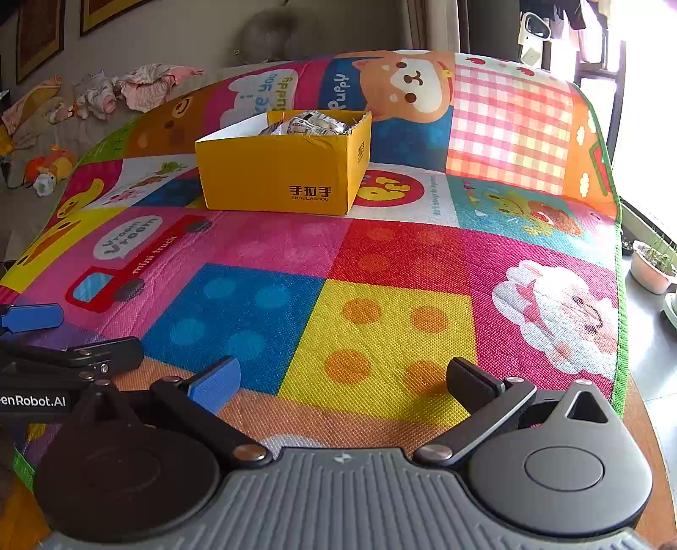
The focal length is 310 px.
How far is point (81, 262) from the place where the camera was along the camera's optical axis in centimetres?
23.9

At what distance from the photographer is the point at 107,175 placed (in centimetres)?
49.7

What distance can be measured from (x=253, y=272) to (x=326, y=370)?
0.105 meters

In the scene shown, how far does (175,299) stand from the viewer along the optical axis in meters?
0.202

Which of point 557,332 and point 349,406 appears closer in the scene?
point 349,406

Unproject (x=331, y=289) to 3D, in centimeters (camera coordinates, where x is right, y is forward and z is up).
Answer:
(-0.7, 21.0, -0.2)

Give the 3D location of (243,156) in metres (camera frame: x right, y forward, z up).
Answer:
(-0.095, 0.275, 0.124)

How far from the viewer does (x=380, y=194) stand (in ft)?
1.131

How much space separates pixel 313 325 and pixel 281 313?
0.023 meters

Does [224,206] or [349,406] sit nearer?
[349,406]

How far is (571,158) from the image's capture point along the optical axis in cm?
37.5

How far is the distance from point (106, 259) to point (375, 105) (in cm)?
40.5

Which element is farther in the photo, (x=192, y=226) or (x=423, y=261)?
(x=192, y=226)

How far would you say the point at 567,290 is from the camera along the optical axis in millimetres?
207

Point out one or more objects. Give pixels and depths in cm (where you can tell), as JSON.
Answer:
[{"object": "grey wall", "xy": [177, 38], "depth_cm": 93.7}, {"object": "bright window", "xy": [647, 110]}, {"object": "potted plant", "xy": [653, 264]}]

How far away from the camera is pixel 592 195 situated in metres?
0.385

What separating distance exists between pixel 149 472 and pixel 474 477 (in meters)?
0.061

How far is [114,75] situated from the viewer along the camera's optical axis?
3.129ft
